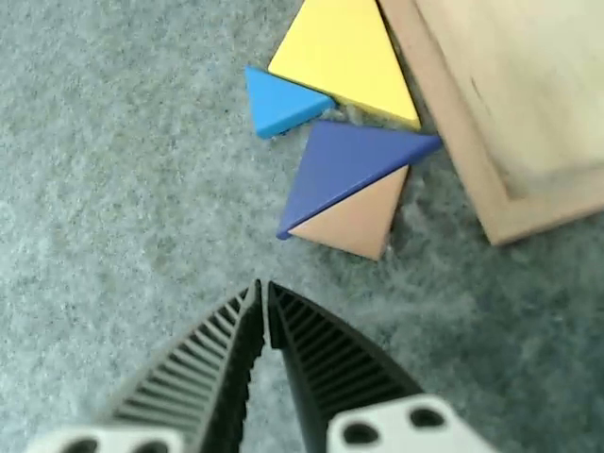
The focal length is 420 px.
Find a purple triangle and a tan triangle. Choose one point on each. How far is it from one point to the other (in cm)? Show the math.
Purple triangle: at (349, 159), depth ≈ 15.1 cm
Tan triangle: at (355, 222), depth ≈ 14.8 cm
Offset in the image plane ≈ 2.2 cm
Depth offset = 15.1 − 14.8 = 0.3 cm
Distance = √(offset in the image plane² + depth offset²) = √(2.2² + 0.3²) = 2.2 cm
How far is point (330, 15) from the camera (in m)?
0.174
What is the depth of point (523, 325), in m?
0.128
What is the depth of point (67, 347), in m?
0.207
